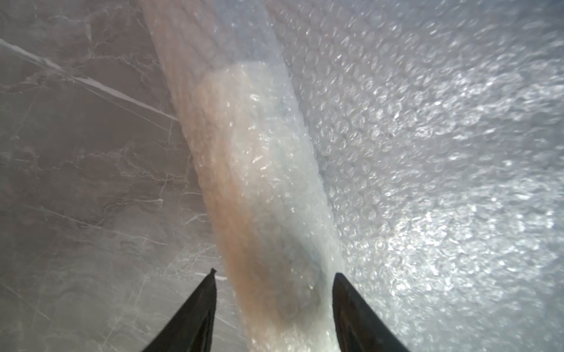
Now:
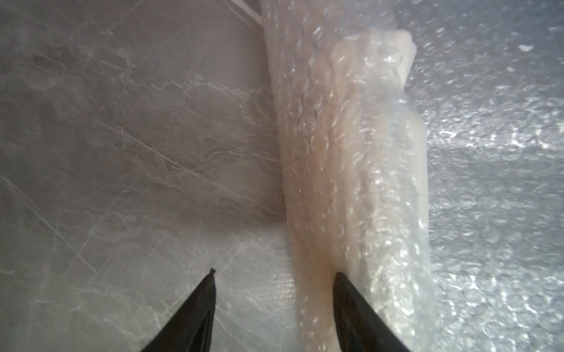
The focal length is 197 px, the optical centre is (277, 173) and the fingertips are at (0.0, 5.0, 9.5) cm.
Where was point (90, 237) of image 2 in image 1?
[41, 294]
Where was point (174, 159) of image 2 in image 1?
[81, 220]
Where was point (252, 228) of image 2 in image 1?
[149, 261]
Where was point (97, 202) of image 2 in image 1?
[39, 266]
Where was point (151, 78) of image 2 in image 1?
[51, 162]
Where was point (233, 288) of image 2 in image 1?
[148, 312]
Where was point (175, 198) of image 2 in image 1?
[89, 250]
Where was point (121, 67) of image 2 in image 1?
[30, 160]
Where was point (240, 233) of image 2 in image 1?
[141, 267]
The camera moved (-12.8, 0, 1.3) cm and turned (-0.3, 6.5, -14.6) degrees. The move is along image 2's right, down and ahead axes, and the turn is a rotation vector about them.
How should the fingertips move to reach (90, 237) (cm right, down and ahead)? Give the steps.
Same point in image 1: (41, 294)
Lens distortion: small
Without the rotation = (41, 294) rotated by (0.3, -6.5, 14.6) degrees = (-50, 236)
Disparity in x = -50 - 90 = -140 px
Pixels from centre = -50 - 277 = -327 px
Depth = (focal length * move right - pixels from centre * move ahead) / disparity = (197 * (-12.8) - (-327) * 1.3) / (-140) = (-2521.6 - (-425.1)) / (-140) = -2096.5 / (-140) = 15.0 cm
Right of the camera ≈ -14.3 cm
Down from the camera ≈ 4.6 cm
From the fingertips = (right, down, depth) - fingertips = (-14.3, 4.6, 15.0) - (0.0, 5.0, 9.5) = (-14.3, -0.4, 5.5) cm
Between the fingers? no
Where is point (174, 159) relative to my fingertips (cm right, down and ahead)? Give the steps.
Same point in image 1: (81, 220)
Lens distortion: small
Without the rotation = (81, 220) rotated by (0.3, -6.5, 14.6) degrees = (24, 164)
Disparity in x = 24 - 174 = -150 px
Pixels from centre = 24 - 277 = -253 px
Depth = (focal length * move right - pixels from centre * move ahead) / disparity = (197 * (-12.8) - (-253) * 1.3) / (-150) = (-2521.6 - (-328.9)) / (-150) = -2192.7 / (-150) = 14.6 cm
Right of the camera = (x - centre x) * depth / focal length = (174 - 277) * 14.6 / 197 = -7.6 cm
Down from the camera = (y - centre y) * depth / focal length = (159 - 173) * 14.6 / 197 = -1.0 cm
From the fingertips = (right, down, depth) - fingertips = (-7.6, -1.0, 14.6) - (0.0, 5.0, 9.5) = (-7.6, -6.0, 5.1) cm
Between the fingers? no
